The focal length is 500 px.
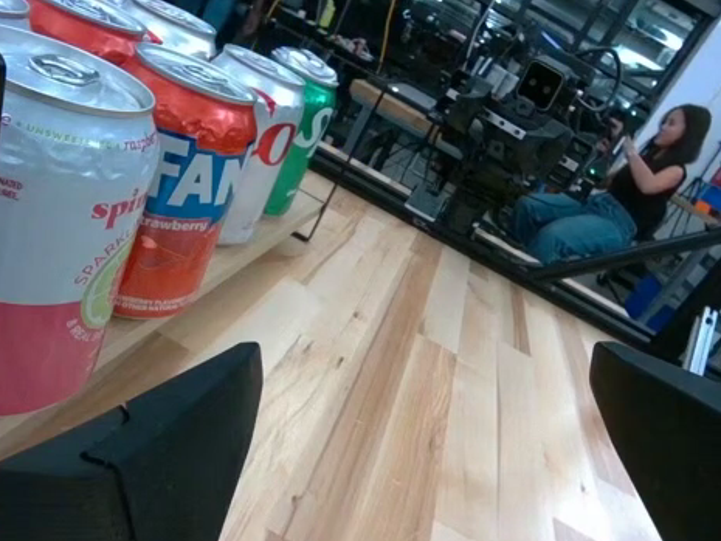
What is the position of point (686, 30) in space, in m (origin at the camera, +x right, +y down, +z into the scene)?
(2.568, -1.895, 3.838)

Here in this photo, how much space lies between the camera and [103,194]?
16.5cm

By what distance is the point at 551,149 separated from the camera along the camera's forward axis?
583mm

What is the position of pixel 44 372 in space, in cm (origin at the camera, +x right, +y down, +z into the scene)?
(-12.1, 3.9, 19.5)

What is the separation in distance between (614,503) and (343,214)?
469 mm

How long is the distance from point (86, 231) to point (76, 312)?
1.48 inches

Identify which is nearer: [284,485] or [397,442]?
[284,485]

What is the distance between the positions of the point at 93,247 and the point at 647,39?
4.88 metres

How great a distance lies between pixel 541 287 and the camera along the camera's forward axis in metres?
0.78

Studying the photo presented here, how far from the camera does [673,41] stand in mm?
3884

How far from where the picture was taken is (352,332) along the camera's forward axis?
1.509 feet

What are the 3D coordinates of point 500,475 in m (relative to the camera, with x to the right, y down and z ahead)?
(0.109, 0.159, 0.382)

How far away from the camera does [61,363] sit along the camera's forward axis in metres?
0.20

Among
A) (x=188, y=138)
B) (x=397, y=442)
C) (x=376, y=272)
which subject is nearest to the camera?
(x=188, y=138)

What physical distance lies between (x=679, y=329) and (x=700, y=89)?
4022mm

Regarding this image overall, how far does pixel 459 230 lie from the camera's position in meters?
0.78

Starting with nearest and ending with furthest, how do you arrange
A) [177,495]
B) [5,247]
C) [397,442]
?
[177,495] < [5,247] < [397,442]

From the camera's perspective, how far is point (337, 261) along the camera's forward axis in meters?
0.57

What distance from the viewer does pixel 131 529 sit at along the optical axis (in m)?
0.06

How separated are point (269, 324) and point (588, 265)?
53.6cm

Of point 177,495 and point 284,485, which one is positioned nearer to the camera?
point 177,495

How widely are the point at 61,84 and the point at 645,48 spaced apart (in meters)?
4.85

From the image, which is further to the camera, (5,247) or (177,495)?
(5,247)
